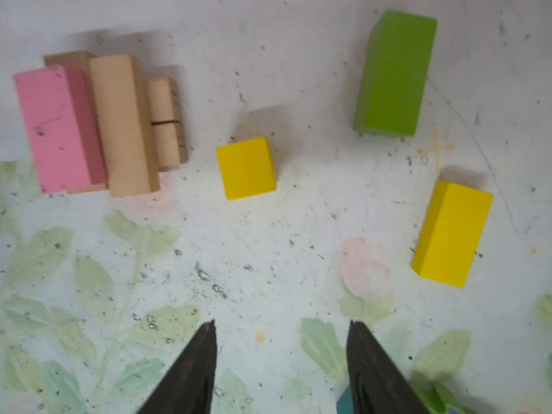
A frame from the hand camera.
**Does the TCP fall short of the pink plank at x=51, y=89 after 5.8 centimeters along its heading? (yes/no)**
Yes.

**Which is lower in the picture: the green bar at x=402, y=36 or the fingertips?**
The fingertips.

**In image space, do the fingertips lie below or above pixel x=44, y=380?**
Above.

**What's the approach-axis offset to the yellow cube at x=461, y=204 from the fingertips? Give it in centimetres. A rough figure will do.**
9 centimeters.

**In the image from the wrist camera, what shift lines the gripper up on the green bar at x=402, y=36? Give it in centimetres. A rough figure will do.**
Right 7 centimeters / up 8 centimeters.

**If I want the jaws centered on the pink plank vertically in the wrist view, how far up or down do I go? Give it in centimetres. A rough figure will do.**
Up 6 centimeters.

